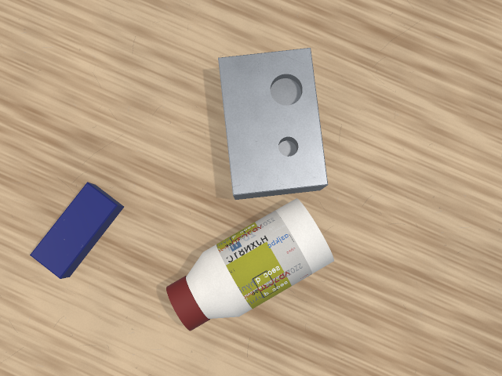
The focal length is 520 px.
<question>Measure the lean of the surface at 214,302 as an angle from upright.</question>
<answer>~57°</answer>
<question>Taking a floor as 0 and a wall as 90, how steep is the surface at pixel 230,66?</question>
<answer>~0°</answer>
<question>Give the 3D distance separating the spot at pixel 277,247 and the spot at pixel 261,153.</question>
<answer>~2 in</answer>
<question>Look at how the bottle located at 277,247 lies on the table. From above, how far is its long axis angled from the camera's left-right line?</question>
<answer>~30°</answer>
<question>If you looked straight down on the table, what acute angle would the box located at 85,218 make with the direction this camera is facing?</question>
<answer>~40°</answer>
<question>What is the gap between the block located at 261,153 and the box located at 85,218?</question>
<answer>~3 in</answer>
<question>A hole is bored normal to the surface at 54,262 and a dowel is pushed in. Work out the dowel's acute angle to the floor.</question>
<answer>~90°</answer>
